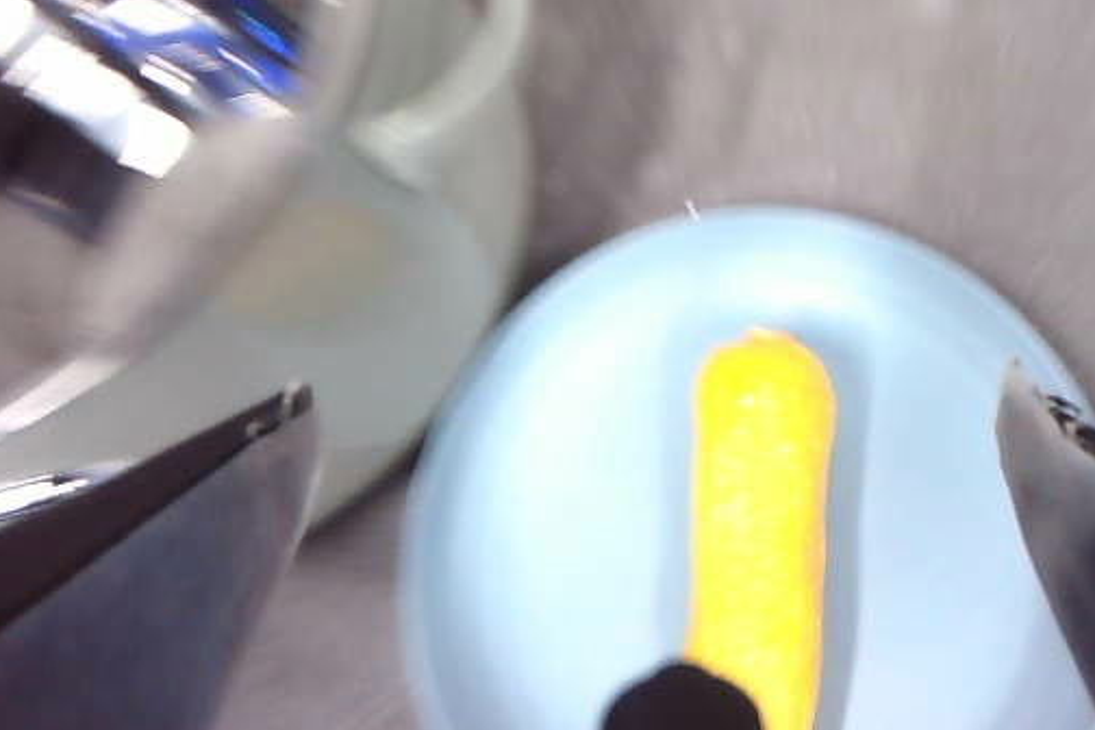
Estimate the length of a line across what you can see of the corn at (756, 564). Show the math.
Real size ≈ 9.4 cm
Opposite edges: (749, 695), (769, 332)
Apparent size = √((769 − 749)² + (695 − 332)²) = 364 px
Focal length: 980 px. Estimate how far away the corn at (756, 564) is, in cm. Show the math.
Distance from the camera = focal length × real size ÷ apparent size = 980 × 9.4 ÷ 364 = 25.3 cm
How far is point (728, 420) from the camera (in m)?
0.271
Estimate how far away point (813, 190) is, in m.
0.339
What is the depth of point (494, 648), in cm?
28.7
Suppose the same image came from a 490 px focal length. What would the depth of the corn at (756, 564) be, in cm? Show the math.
Distance from the camera = focal length × real size ÷ apparent size = 490 × 9.4 ÷ 364 = 12.7 cm
